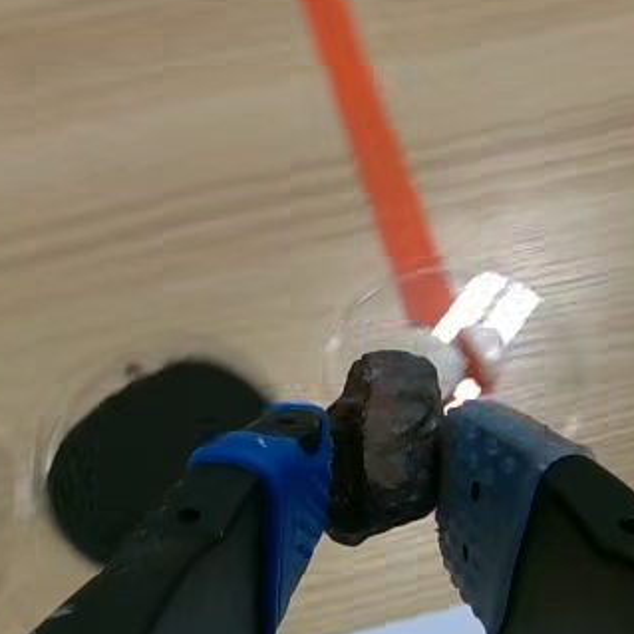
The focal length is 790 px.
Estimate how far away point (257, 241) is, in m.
0.306
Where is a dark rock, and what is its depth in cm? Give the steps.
Pixel: (390, 410)
Edges: (385, 350), (385, 529)
Span in pixels = 529 - 350 = 179 px
Real span ≈ 3.6 cm
Depth = focal length × real span / span in pixels = 790 × 3.6 / 179 = 15.9 cm
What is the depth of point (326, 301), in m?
0.296
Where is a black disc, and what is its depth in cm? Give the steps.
Pixel: (120, 460)
Edges: (58, 524), (222, 367)
Span in pixels = √((222 - 58)² + (524 - 367)²) = 227 px
Real span ≈ 7.9 cm
Depth = focal length × real span / span in pixels = 790 × 7.9 / 227 = 27.5 cm
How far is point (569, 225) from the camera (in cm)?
30.7
